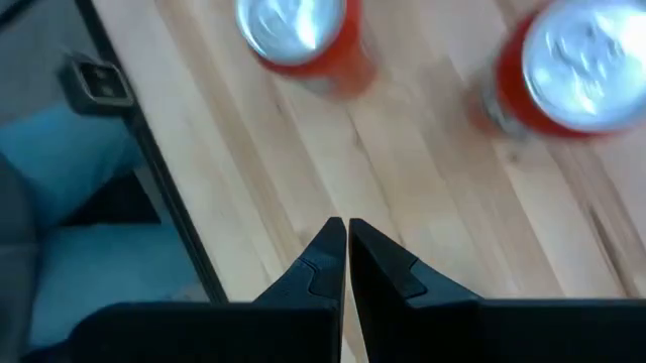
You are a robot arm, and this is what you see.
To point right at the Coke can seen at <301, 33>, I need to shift 20 millimeters left and 66 millimeters up.
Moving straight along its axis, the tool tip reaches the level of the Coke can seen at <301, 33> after 73 millimeters.
